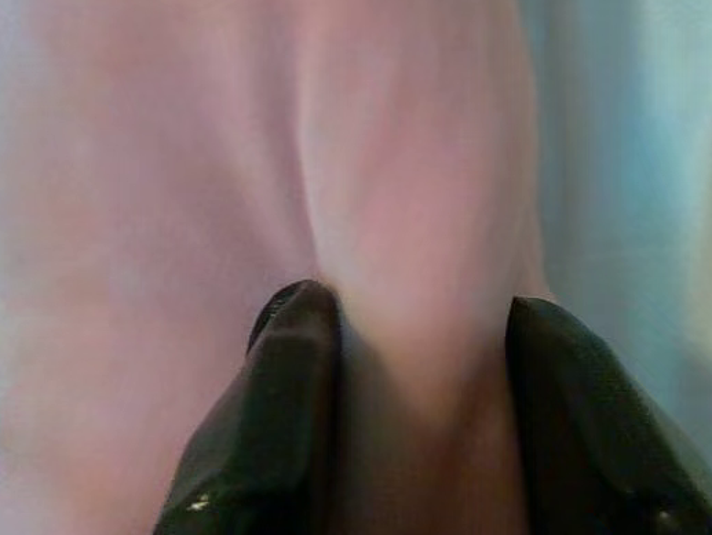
**Question:** depth from camera for point (585, 353)
**Answer:** Approximately 7.2 cm

**Question:** Point (159, 320) or point (595, 397): which one is farther away from the camera?
**Answer:** Point (159, 320)

**Question:** From the camera's point of view, is point (397, 40) more than 4 cm away? Answer yes or no.
**Answer:** Yes

**Question:** So how far away from us is point (233, 69) in this picture?
**Answer:** Approximately 9.7 cm

**Question:** What's the as-the-crow-flies distance from point (233, 69) to point (603, 404)?
**Answer:** Approximately 7.8 cm

**Question:** So how far away from us is point (384, 240) in this picture?
**Answer:** Approximately 8.5 cm

**Question:** What depth would a depth sensor at the camera report for point (603, 404)?
**Answer:** Approximately 6.5 cm

**Question:** Kindly provide the distance between point (595, 397) and point (159, 320).
**Answer:** Approximately 7.5 cm

